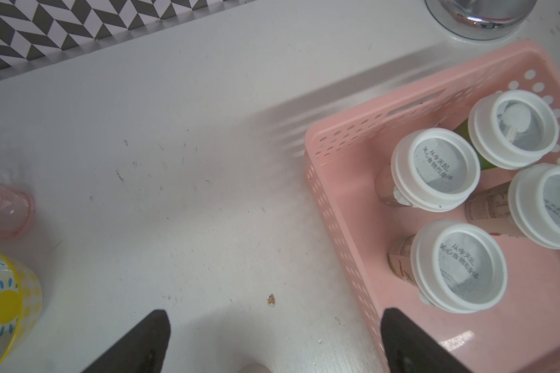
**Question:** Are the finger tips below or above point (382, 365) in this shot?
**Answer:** above

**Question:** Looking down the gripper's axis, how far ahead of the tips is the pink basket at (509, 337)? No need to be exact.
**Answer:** 8 centimetres

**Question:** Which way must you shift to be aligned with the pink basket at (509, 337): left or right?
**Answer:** right

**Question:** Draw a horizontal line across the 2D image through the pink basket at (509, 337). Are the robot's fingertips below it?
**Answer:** no

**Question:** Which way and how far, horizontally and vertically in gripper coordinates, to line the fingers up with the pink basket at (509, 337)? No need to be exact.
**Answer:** 27 centimetres right, 16 centimetres down

